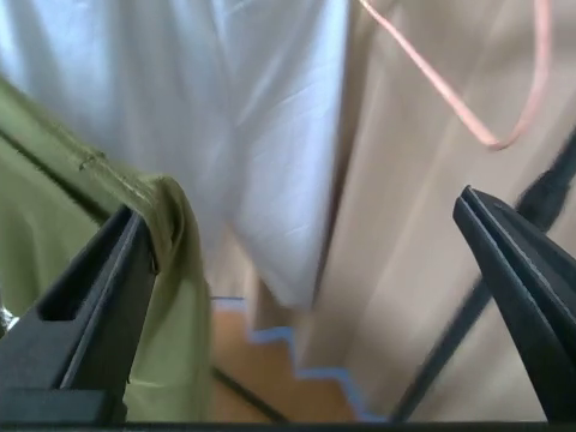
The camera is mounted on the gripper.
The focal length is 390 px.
So how far away from us is pixel (462, 133) in this picture? Roughly is fine.
Answer:
0.55 m
What's the distance from my viewpoint to pixel (363, 19)? Roughly is fine.
Answer:
0.55 m
What is the depth value of pixel (240, 342)? Roughly is fine.
Answer:
1.01 m
What's the distance to pixel (168, 144) from the camera position? Roughly is fine.
Answer:
0.57 m
